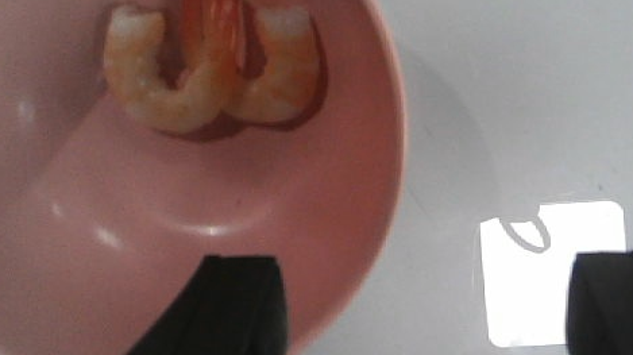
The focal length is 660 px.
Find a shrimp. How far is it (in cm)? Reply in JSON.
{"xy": [278, 95], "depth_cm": 21.1}
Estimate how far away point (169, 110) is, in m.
0.213
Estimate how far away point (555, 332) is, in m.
0.229
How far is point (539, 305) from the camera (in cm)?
22.9
